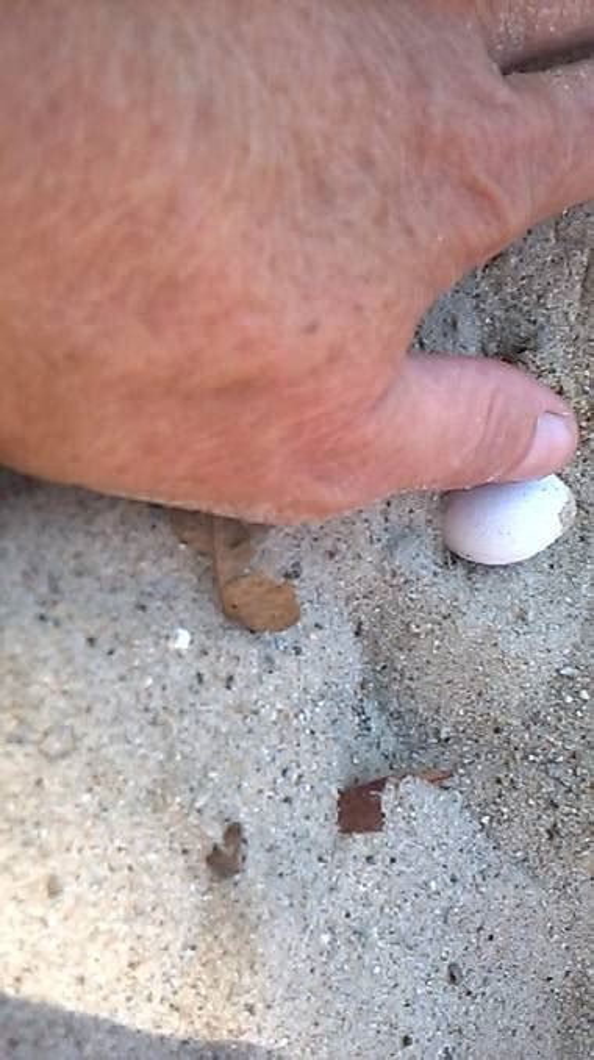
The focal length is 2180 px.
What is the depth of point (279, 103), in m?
0.430
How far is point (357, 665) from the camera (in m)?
0.490
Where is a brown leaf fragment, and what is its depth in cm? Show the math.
Pixel: (249, 582)
Edges: (213, 519), (279, 630)
Size in the image = √((279 - 213)² + (630 - 519)²) = 129 px
Real size ≈ 2.7 cm
Depth = focal length × real size / size in the image = 2180 × 2.7 / 129 = 45.6 cm
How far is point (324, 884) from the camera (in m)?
0.467
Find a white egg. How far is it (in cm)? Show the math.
Pixel: (507, 519)
Edges: (443, 533), (574, 505)
Size in the image = √((574 - 443)² + (533 - 505)²) = 134 px
Real size ≈ 3.1 cm
Depth = focal length × real size / size in the image = 2180 × 3.1 / 134 = 50.4 cm
